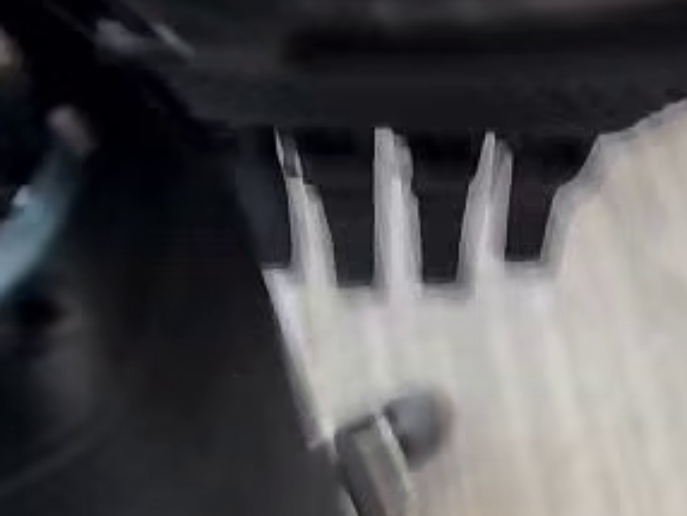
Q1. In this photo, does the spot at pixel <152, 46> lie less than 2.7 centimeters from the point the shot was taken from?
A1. No.

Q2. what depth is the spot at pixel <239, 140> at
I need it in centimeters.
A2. 7.9 centimeters.

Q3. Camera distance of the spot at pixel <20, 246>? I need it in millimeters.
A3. 60 millimeters.

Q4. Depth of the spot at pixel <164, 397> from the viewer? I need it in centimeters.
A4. 7.3 centimeters.

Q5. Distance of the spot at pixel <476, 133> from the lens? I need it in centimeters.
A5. 8.0 centimeters.

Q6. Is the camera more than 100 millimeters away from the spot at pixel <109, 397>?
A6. No.

